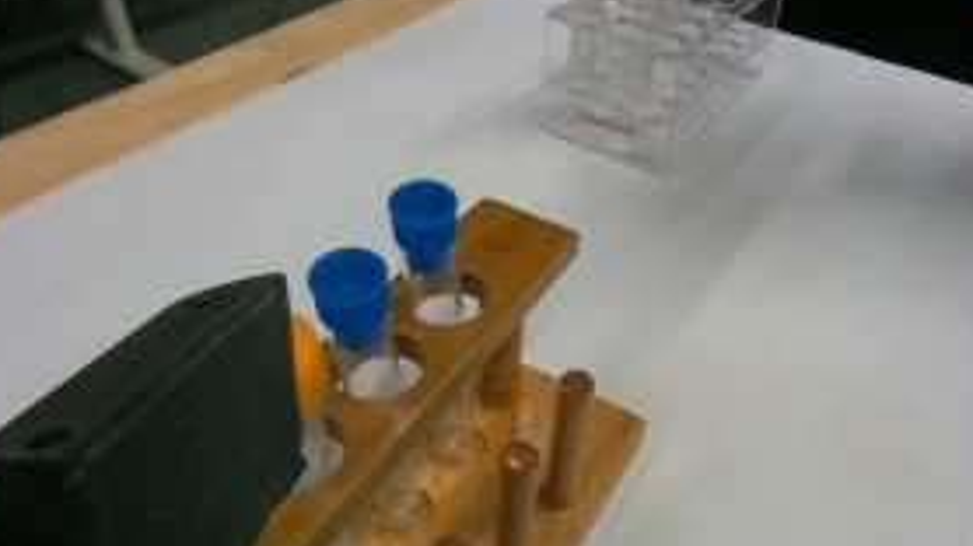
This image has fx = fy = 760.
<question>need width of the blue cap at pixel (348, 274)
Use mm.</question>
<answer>Somewhere near 15 mm.</answer>
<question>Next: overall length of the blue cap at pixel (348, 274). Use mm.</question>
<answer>Probably 22 mm.</answer>
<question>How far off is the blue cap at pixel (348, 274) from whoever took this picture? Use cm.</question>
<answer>16.0 cm.</answer>
